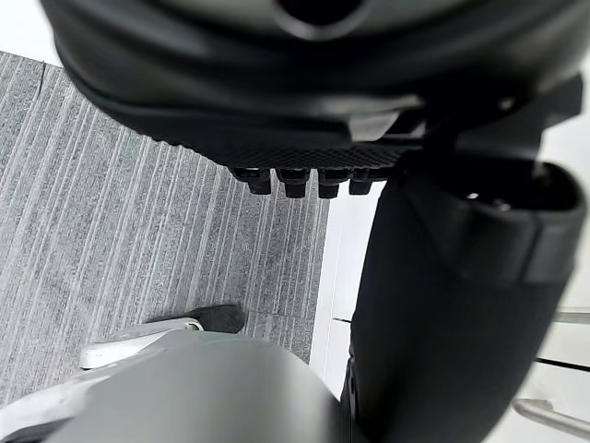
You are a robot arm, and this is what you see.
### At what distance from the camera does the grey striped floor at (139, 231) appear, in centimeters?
56.8 cm.

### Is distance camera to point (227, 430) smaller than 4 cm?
No.

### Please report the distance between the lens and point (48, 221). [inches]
20.7 in.

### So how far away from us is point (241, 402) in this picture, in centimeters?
7.1 cm.

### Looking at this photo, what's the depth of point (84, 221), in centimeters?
54.4 cm.

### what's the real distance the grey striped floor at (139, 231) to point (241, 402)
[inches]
23.6 in.

